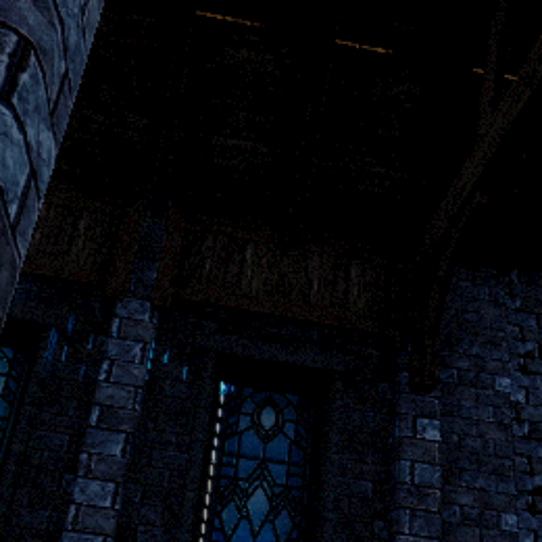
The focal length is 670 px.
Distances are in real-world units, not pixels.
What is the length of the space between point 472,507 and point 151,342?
11.6ft

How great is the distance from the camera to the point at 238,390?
22.9 feet

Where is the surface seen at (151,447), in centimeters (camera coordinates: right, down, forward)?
(-117, 172, 623)

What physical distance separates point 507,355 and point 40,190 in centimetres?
634

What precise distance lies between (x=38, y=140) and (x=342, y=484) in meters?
5.26

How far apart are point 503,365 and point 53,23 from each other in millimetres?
6347

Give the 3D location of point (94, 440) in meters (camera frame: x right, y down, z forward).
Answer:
(-1.62, 1.58, 5.90)

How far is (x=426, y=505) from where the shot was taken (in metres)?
6.07

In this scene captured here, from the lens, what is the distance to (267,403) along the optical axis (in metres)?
6.97

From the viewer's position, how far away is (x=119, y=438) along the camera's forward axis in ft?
19.5

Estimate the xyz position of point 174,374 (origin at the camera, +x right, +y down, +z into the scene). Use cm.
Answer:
(-100, 109, 672)

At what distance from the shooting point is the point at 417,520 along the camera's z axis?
5.97 meters

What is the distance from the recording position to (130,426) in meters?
6.04

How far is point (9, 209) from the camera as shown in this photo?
66.2 inches

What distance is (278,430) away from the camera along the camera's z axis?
6.80 meters

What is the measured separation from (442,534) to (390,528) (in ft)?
1.59

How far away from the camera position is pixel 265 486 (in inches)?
253
